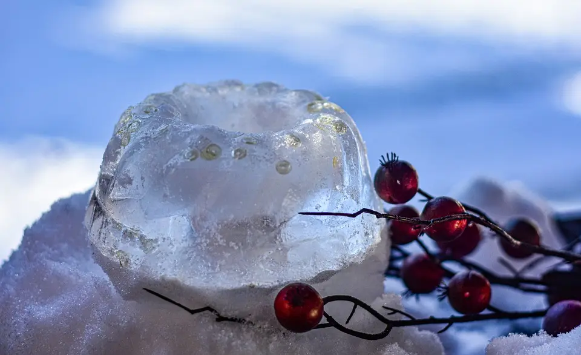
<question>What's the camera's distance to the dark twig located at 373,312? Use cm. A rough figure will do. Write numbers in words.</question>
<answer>thirty-two centimetres</answer>
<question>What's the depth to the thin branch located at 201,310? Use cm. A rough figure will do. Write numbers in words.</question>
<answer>thirty-two centimetres</answer>
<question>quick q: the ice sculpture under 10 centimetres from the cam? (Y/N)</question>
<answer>N</answer>
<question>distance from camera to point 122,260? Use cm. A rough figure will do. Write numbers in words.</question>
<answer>thirty-three centimetres</answer>
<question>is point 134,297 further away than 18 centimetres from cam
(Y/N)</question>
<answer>Y</answer>
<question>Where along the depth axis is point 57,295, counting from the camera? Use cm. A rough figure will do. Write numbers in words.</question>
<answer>thirty-five centimetres</answer>
